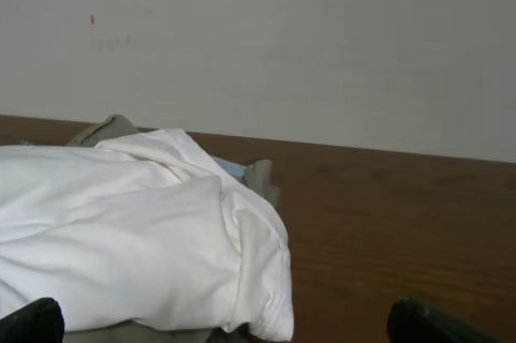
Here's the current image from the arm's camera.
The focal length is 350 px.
(1) how much do we shift the wrist sideways to center the fingers on the white garment near x=116, y=228
In cm, please.
Solution: left: 6.8
(2) Tell me how much farther the gripper must advance to line up with the white garment near x=116, y=228. In cm, please.
Solution: 11.1
